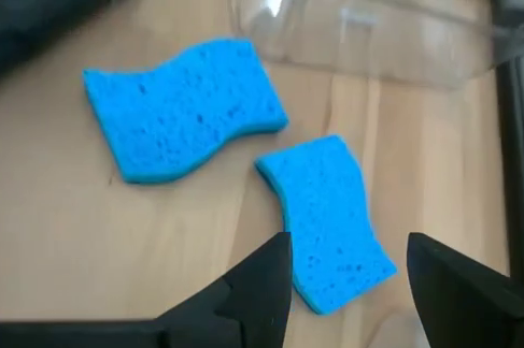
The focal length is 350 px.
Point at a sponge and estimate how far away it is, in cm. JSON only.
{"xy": [174, 109], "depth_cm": 21.1}
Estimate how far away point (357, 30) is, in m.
0.316
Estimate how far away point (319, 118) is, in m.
0.274
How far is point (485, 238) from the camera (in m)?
0.317
